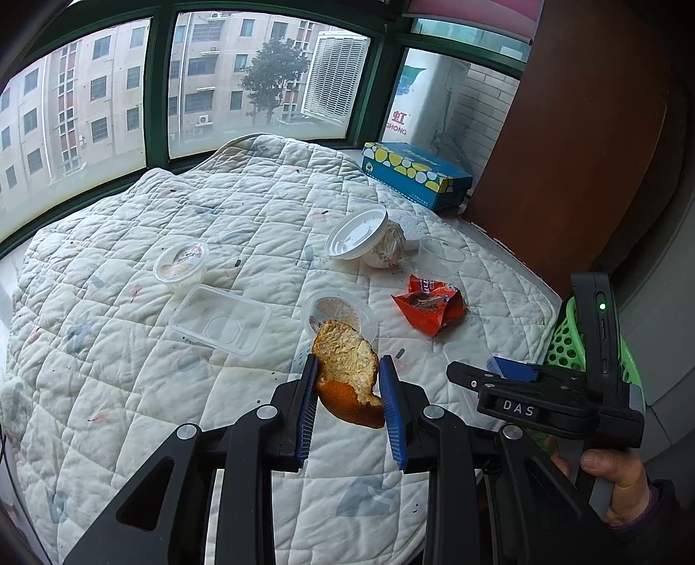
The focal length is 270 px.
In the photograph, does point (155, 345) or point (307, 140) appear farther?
point (307, 140)

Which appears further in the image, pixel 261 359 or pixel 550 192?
pixel 550 192

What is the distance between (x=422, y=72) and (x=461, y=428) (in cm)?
114.6

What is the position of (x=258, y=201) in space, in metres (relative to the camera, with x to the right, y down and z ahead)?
(-0.153, -0.164, 0.426)

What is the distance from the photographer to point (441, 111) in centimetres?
86.6

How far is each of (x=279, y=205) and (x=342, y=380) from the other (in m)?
0.38

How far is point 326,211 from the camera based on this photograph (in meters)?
0.43

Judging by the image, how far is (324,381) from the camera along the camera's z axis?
10.8 cm

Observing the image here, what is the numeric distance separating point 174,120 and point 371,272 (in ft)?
1.85

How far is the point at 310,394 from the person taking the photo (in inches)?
3.62

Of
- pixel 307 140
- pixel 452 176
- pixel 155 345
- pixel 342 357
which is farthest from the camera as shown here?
pixel 307 140

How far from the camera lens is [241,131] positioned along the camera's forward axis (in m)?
0.56

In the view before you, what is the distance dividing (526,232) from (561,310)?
176mm

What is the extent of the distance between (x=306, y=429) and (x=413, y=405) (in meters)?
0.04

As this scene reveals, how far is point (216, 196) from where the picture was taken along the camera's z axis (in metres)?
0.41

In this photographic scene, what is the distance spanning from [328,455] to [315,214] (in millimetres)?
354

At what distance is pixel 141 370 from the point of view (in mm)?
190

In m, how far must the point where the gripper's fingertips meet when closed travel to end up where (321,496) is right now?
0.12

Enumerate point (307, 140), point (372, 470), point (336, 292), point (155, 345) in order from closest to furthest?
point (372, 470), point (155, 345), point (336, 292), point (307, 140)

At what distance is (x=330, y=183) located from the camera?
521 mm

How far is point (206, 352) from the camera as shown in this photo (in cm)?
22.4

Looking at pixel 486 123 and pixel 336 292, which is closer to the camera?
pixel 336 292

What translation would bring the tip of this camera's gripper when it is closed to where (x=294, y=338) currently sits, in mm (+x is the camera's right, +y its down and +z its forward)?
(-51, 8, 127)

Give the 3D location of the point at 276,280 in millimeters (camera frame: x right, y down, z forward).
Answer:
(-83, -17, 305)

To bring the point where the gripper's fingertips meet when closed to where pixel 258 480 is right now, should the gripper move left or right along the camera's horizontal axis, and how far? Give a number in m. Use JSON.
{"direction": "left", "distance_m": 0.021}

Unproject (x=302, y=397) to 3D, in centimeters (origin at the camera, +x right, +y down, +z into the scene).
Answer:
(-1.5, 3.5, 8.6)

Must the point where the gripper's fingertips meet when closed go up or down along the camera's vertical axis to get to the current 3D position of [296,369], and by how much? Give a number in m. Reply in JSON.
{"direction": "down", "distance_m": 0.032}
